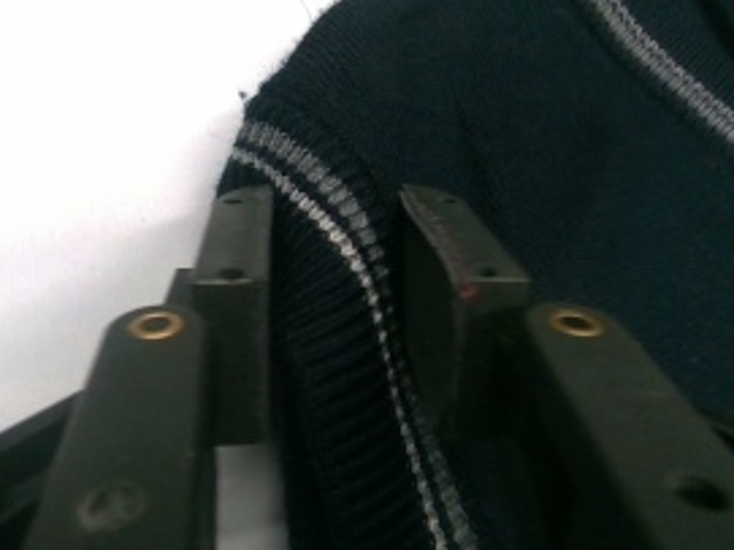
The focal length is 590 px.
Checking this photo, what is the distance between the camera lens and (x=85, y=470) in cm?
5.1

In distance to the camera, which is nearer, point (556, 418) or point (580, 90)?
point (556, 418)

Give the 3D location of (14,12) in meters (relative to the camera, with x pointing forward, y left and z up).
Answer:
(0.123, 0.078, 0.059)

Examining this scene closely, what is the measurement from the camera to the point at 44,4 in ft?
0.411

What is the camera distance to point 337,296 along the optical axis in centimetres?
9.9

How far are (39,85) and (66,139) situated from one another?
1.5 centimetres

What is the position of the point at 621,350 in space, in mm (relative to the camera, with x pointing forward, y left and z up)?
(74, -30, -9)

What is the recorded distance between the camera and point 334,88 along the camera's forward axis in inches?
4.65

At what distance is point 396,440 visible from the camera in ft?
0.306

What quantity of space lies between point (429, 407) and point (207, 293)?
1.51 inches

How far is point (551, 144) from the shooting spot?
0.141 m

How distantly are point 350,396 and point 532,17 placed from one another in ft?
0.373

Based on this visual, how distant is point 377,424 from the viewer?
0.094m

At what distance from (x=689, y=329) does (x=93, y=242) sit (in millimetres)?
121

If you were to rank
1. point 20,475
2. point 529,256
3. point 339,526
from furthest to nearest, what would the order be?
point 529,256 → point 339,526 → point 20,475

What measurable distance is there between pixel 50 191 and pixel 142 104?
0.027 meters

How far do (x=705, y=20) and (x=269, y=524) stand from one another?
0.169 metres

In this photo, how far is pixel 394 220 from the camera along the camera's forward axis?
0.108 metres

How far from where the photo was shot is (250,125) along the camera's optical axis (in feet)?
0.363

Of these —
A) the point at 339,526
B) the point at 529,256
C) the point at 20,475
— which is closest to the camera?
the point at 20,475

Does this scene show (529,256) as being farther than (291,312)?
Yes

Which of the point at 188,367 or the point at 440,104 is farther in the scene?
the point at 440,104

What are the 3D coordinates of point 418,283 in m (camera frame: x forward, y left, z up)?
(0.096, -0.008, -0.001)
